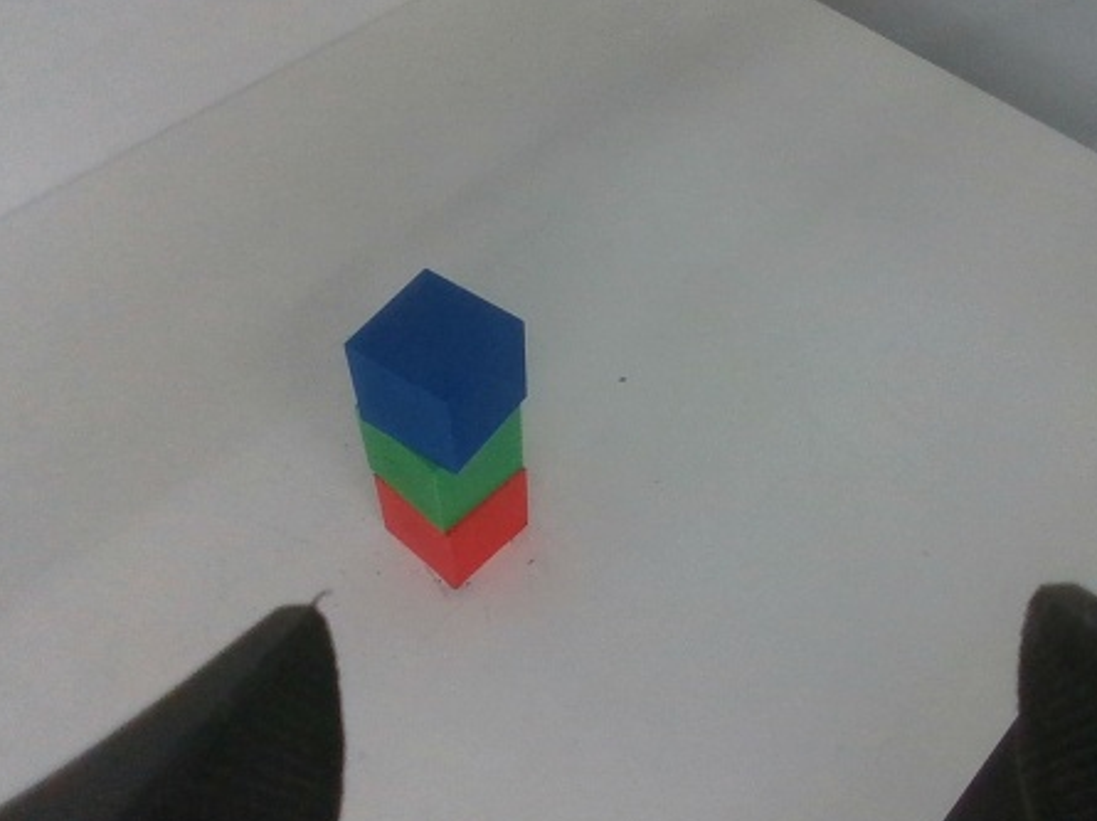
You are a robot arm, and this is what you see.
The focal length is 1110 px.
Q1. How far should the jaws open to grab the blue cube in centimetres? No need to be exact. Return JSON.
A1. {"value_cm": 6}

Q2. What's the depth of the blue cube in this frame in centimetres? No need to be exact. Return JSON.
A2. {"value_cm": 43}

